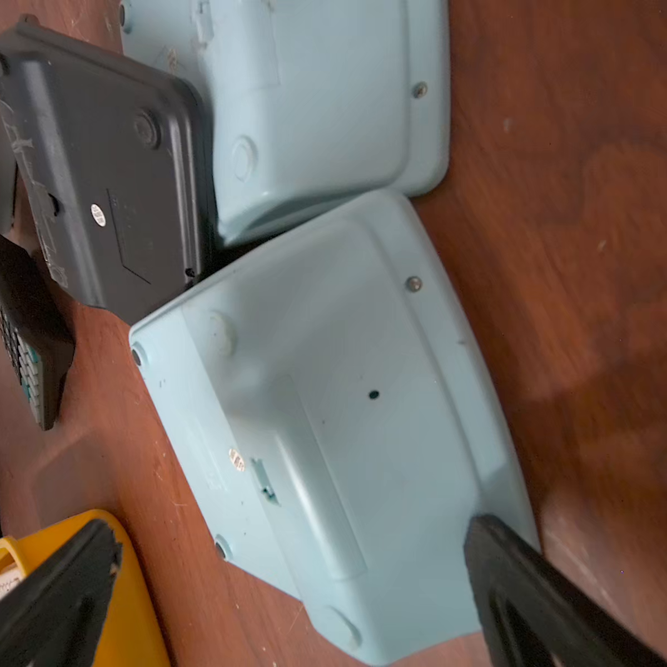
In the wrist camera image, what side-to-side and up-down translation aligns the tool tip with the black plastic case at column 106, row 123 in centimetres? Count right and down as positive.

[-6.7, -8.9]

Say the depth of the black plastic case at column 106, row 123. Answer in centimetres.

13.1

